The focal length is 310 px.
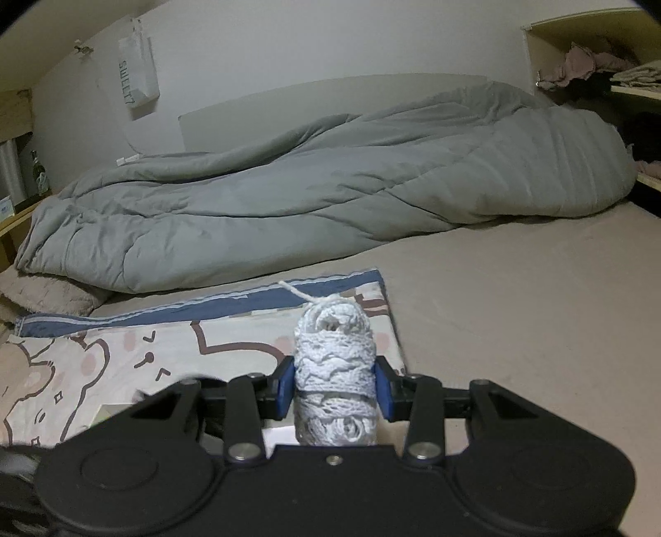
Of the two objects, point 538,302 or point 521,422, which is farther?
point 538,302

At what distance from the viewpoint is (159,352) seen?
0.399 metres

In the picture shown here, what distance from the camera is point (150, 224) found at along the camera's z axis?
25.78 inches

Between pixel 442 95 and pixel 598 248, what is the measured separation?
631 millimetres

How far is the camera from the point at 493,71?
873 millimetres

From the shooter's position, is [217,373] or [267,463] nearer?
[267,463]

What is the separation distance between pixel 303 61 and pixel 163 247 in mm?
792

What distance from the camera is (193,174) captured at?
794 mm

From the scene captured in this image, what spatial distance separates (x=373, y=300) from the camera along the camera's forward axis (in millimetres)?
408

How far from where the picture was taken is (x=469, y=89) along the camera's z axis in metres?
0.761

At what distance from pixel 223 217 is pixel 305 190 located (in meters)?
0.184

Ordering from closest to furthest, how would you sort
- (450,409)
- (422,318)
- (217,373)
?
(450,409), (217,373), (422,318)

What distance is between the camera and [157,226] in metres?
0.645

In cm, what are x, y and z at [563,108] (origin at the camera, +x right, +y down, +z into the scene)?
(72.5, -57.3, 66.1)

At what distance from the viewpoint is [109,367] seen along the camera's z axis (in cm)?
38.2

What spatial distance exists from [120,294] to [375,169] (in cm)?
70.3

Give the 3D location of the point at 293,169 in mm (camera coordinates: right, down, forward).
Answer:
(-99, -262, 649)

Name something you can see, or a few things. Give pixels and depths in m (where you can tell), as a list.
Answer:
- cartoon-print blanket (123, 355): 0.398 m
- bed (516, 330): 0.353 m
- beige pillow (49, 295)
- rumpled grey duvet (330, 186): 0.592 m
